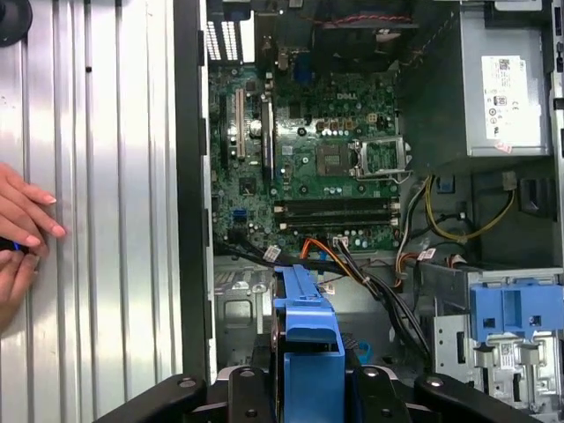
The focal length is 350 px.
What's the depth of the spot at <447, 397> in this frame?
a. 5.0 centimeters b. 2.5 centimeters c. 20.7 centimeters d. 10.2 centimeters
d
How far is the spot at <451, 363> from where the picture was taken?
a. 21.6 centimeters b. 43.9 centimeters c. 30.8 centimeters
c
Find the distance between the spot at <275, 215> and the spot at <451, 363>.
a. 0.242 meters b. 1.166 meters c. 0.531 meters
a
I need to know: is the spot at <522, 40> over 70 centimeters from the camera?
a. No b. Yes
a
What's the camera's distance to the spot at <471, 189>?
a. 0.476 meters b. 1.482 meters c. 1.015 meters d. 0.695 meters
a
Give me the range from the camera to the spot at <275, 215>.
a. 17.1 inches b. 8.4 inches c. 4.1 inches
a
